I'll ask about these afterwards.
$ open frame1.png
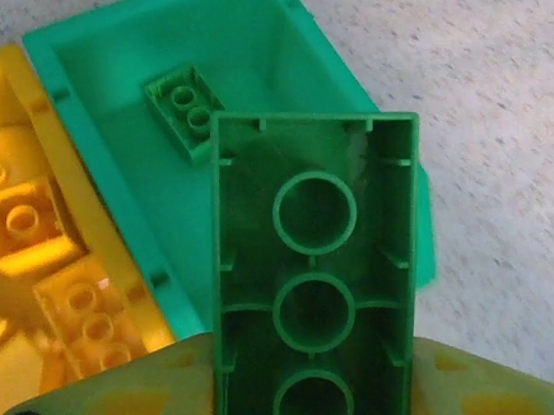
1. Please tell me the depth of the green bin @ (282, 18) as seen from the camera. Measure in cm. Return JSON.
{"answer_cm": 23.8}
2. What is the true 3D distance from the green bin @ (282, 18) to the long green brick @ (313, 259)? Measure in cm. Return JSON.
{"answer_cm": 18.5}
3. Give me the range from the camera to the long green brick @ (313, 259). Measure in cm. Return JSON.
{"answer_cm": 8.2}
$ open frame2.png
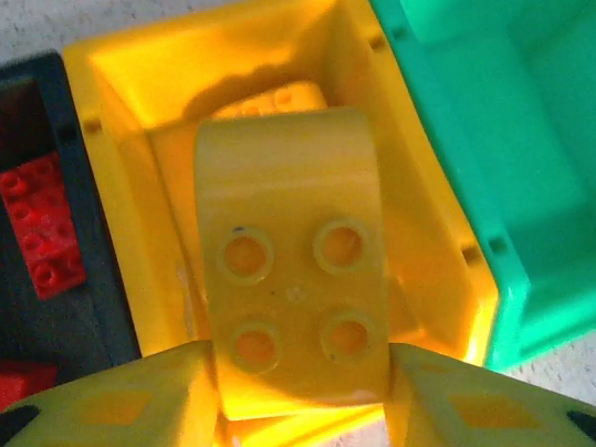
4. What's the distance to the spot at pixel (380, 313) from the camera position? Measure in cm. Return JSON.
{"answer_cm": 8.0}
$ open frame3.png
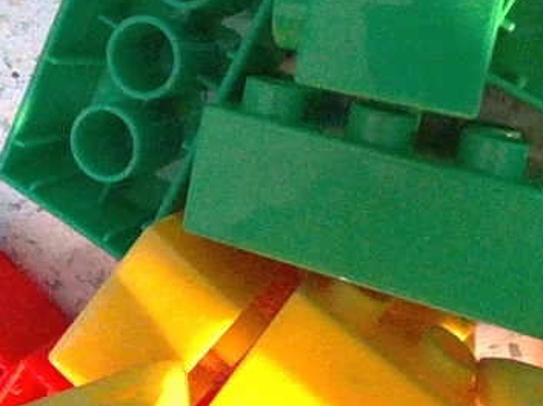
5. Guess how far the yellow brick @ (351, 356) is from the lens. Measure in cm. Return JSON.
{"answer_cm": 8.4}
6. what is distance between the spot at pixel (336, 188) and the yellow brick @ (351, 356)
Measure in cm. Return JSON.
{"answer_cm": 2.4}
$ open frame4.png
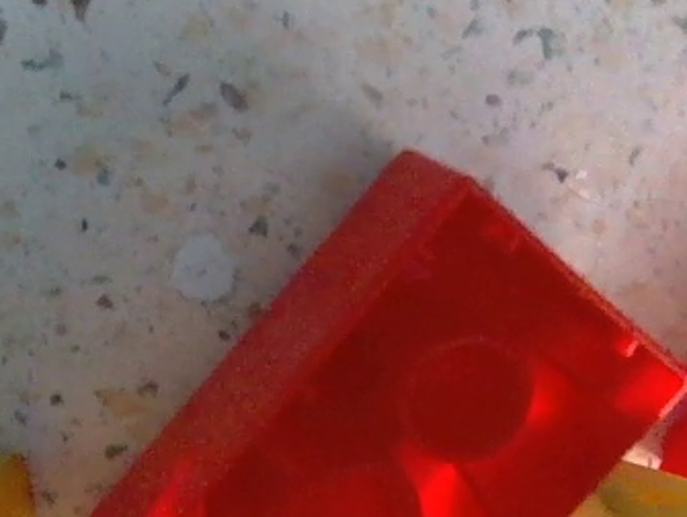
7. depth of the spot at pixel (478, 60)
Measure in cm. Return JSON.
{"answer_cm": 9.1}
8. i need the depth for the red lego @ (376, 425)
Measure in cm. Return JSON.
{"answer_cm": 7.8}
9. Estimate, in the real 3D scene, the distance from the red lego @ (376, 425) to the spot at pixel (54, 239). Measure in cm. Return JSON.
{"answer_cm": 4.0}
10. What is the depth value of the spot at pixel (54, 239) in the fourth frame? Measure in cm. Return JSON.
{"answer_cm": 8.6}
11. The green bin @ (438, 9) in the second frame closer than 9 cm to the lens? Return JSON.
{"answer": false}
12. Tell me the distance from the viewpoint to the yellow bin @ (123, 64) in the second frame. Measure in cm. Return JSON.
{"answer_cm": 16.6}
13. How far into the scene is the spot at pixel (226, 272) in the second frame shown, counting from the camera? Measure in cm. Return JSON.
{"answer_cm": 7.6}
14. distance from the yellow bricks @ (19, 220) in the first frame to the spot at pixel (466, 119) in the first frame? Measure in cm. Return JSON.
{"answer_cm": 25.8}
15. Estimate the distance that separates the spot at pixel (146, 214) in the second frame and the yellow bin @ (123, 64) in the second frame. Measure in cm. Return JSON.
{"answer_cm": 6.0}
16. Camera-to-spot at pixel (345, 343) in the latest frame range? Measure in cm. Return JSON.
{"answer_cm": 7.5}
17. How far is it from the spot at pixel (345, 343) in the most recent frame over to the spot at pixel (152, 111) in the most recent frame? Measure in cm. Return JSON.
{"answer_cm": 3.3}
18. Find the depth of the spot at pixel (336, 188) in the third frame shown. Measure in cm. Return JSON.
{"answer_cm": 8.0}
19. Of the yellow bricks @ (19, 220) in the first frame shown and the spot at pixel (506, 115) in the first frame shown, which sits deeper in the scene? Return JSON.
{"answer": "spot at pixel (506, 115) in the first frame shown"}
